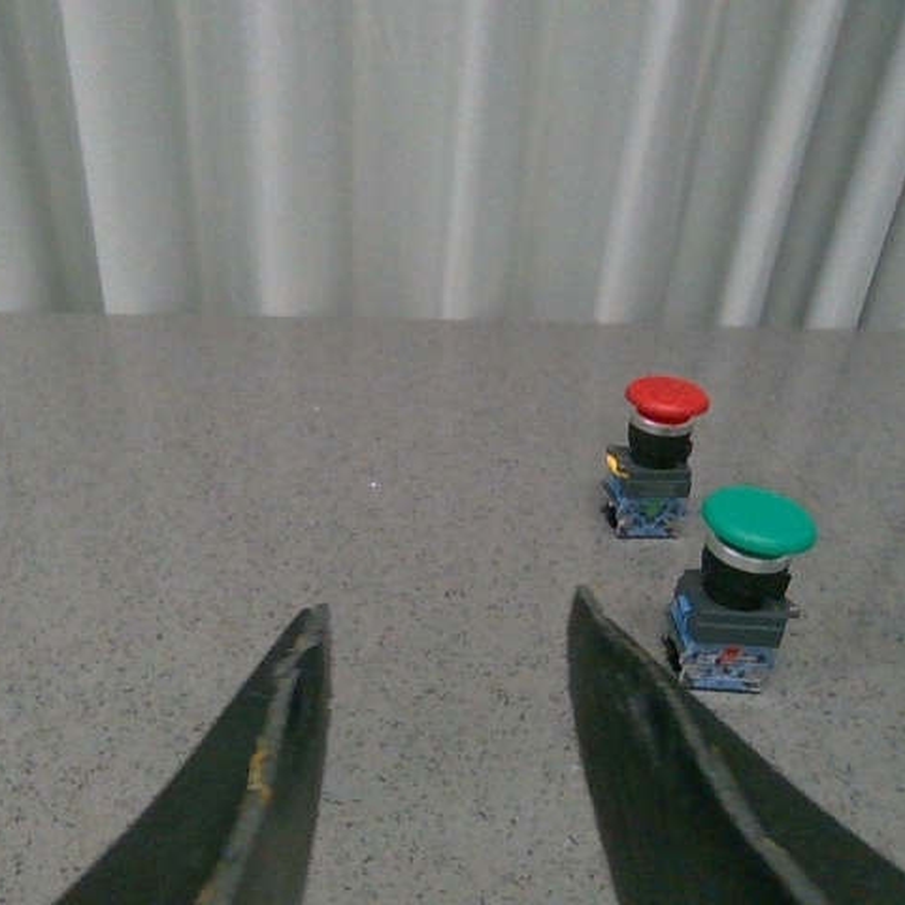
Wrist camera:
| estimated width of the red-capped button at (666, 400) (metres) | 0.036 |
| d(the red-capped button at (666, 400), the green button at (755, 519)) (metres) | 0.098 |
